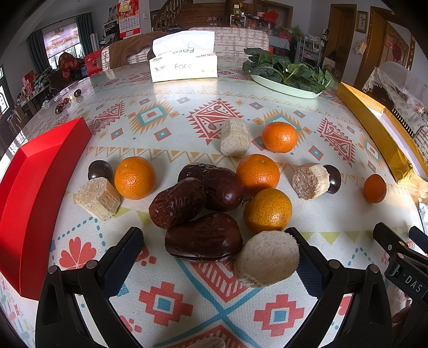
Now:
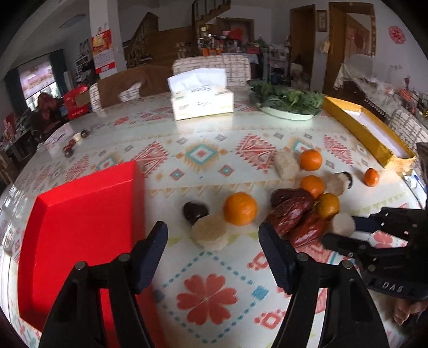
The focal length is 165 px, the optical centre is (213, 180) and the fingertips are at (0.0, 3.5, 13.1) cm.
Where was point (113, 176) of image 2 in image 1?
[61, 133]
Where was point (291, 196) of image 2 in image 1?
[195, 176]
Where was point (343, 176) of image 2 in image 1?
[322, 171]
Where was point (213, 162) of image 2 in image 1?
[155, 124]
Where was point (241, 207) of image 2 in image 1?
[123, 174]
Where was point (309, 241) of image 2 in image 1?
[193, 256]
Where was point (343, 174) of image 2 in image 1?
[324, 168]
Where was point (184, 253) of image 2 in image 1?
[80, 213]
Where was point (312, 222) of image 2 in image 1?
[206, 227]
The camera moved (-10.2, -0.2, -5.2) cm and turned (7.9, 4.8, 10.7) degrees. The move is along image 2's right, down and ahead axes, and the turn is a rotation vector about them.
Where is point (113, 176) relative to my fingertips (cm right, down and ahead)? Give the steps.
Match in image 1: (61, 133)
Lens distortion: too large to triangulate
Depth ≈ 20.9 cm
Right of the camera ≈ -14.7 cm
Down from the camera ≈ -0.7 cm
From the fingertips = (right, down, depth) − fingertips = (-14.7, -0.7, 20.9) − (0.0, 3.5, 13.1) = (-14.7, -4.2, 7.8) cm
Between the fingers? no
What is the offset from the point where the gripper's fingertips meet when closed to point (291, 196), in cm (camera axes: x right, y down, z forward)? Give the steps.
Match in image 1: (195, 176)
Lens distortion: small
With the camera's turn undone = (195, 176) rotated by (-7.9, -4.8, -10.7) degrees = (182, 204)
Shift in x = 182 − 291 = -109 px
Pixels from centre = 182 − 213 = -31 px
Depth = (focal length × move right − pixels from centre × move ahead) / shift = (165 × (-10.2) − (-31) × (-5.2)) / (-109) = (-1683 − 161.2) / (-109) = -1844.2 / (-109) = 16.9 cm
Right of the camera ≈ 8.7 cm
Down from the camera ≈ 1.8 cm
From the fingertips = (right, down, depth) − fingertips = (8.7, 1.8, 16.9) − (0.0, 3.5, 13.1) = (8.7, -1.7, 3.8) cm
Between the fingers? no
